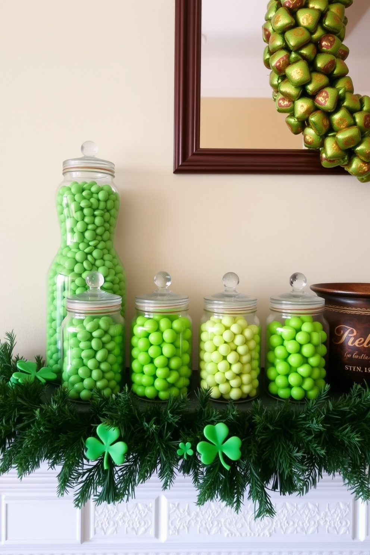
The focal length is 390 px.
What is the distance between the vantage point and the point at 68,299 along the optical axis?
673mm

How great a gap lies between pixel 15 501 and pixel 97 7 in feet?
3.35

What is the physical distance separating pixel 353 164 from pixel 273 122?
193 mm

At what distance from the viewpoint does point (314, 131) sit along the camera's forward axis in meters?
0.78

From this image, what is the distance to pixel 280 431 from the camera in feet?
1.93

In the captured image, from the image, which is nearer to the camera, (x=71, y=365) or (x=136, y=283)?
(x=71, y=365)

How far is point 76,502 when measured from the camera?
593 mm

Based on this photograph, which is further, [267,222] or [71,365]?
[267,222]

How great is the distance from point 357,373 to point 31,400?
1.84 feet

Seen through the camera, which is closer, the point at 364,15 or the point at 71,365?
the point at 71,365

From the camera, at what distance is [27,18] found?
850 millimetres

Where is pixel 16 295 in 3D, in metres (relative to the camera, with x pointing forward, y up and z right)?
(0.86, -0.04, -0.37)

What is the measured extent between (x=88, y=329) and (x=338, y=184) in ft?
2.03

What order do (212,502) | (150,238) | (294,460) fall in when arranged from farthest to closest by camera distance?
(150,238)
(212,502)
(294,460)

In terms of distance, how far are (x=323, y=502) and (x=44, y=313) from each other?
69 centimetres

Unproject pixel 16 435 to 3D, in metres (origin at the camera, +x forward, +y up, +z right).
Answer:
(0.62, -0.25, -0.27)

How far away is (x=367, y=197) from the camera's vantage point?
2.88 feet

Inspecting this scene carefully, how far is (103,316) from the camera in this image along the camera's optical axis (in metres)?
0.67

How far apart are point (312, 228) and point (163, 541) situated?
0.70 metres

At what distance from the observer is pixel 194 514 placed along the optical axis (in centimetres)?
74

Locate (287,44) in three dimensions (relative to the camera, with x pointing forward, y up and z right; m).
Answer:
(0.76, 0.45, 0.20)

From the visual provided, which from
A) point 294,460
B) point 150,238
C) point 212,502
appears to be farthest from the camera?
point 150,238

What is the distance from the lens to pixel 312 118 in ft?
2.52
